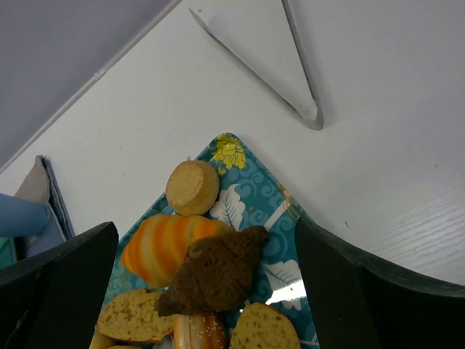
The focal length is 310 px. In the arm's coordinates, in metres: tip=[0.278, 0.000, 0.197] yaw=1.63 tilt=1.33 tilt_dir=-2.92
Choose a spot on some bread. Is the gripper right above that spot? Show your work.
Bread: at (264, 342)
Spot straight below the gripper: (319, 268)
Gap right in the image ≈ -0.046 m
Gap up in the image ≈ -0.059 m
Image right, in the arm's axes = (cos(yaw), sin(yaw)) = (cos(1.63), sin(1.63)) = (-0.059, 0.998)
Image up, in the arm's axes = (-sin(yaw), cos(yaw)) = (-0.998, -0.059)
Move = gap right × image right + gap up × image up = -0.046 × (-0.059, 0.998) + (-0.059) × (-0.998, -0.059) = (0.062, -0.042) m
Target = tip + move = (0.278, 0.000) + (0.062, -0.042) = (0.340, -0.042) m
Length of the move = √(0.062² + (-0.042)²) = 0.075 m
Lined up (within 0.02 m)? 0.075 ≥ 0.02, so no
